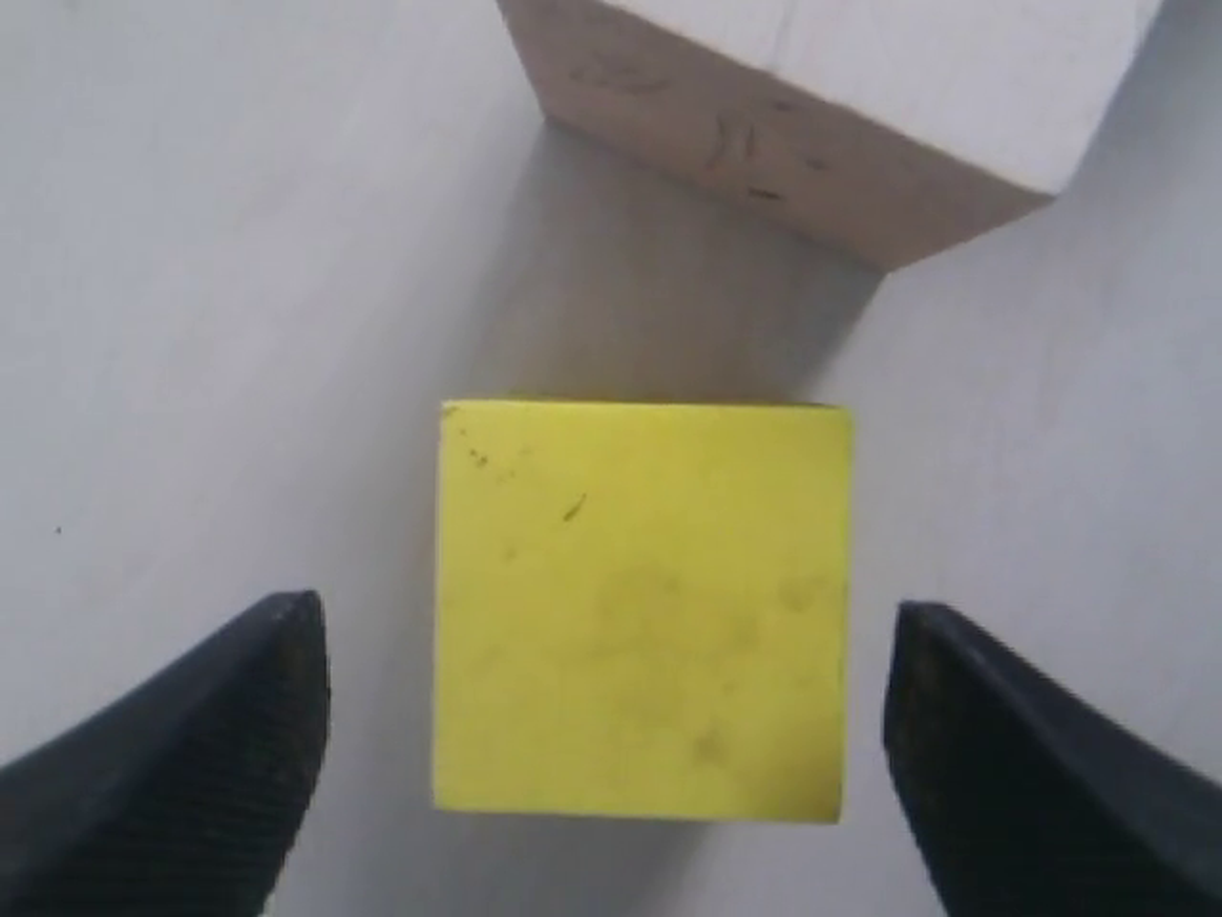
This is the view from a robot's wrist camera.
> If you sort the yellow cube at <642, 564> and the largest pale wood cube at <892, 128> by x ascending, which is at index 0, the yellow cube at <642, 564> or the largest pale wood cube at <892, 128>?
The yellow cube.
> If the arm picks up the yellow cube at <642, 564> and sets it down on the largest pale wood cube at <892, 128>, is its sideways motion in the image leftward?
No.
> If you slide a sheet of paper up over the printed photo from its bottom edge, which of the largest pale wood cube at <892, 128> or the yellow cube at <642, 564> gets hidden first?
The yellow cube.
